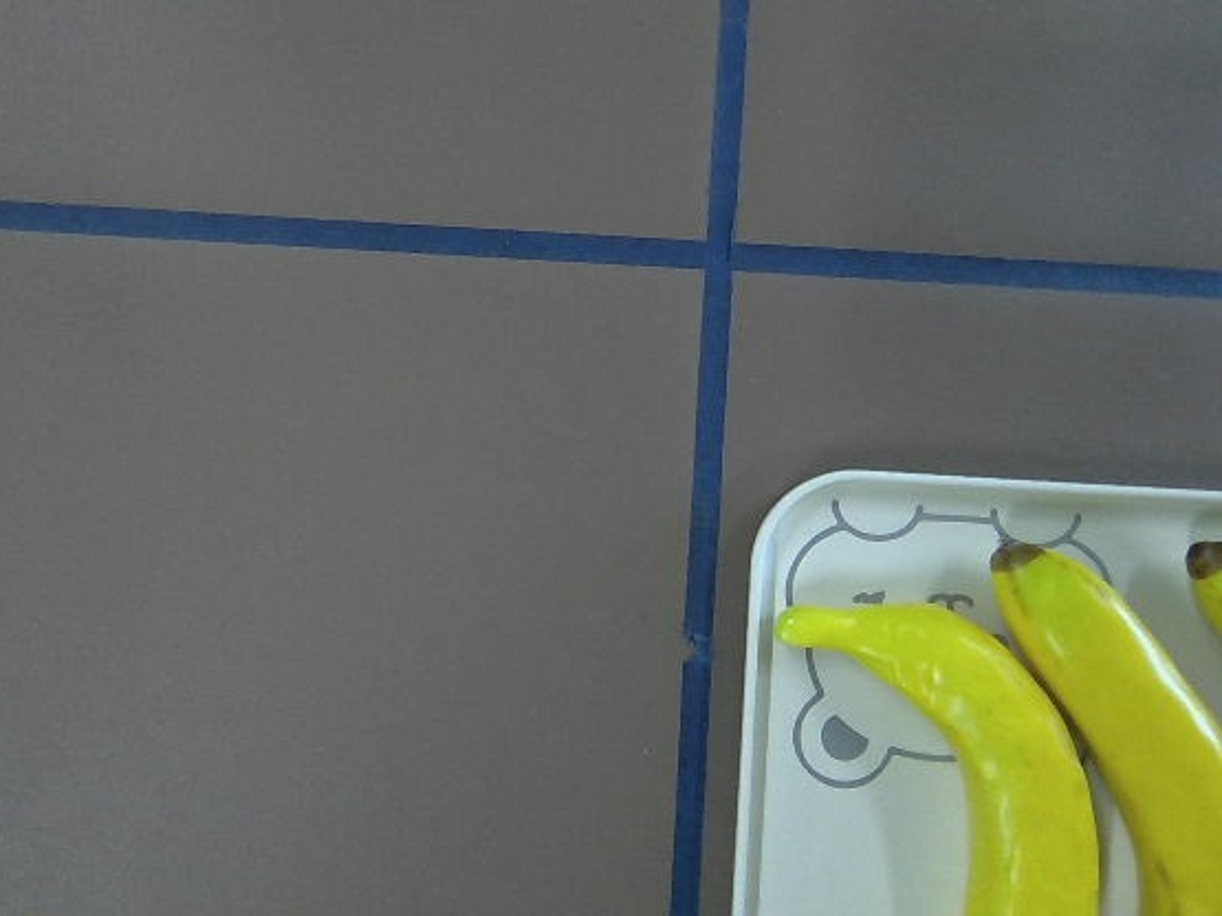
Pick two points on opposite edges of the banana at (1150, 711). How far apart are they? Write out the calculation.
Actual size ≈ 3.5 cm
Endpoints: (1086, 741), (1192, 692)
Size in the image = sqrt((1192 - 1086)^2 + (741 - 692)^2) = 117 px
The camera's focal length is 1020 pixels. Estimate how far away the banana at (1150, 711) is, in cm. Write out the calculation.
Distance = focal length * actual size / size in the image = 1020 * 3.5 / 117 = 30.5 cm
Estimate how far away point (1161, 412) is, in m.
0.36
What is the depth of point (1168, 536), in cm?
35.4
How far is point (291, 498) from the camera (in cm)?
35.5
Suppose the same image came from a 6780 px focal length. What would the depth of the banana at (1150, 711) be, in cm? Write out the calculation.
Distance = focal length * actual size / size in the image = 6780 * 3.5 / 117 = 202.8 cm
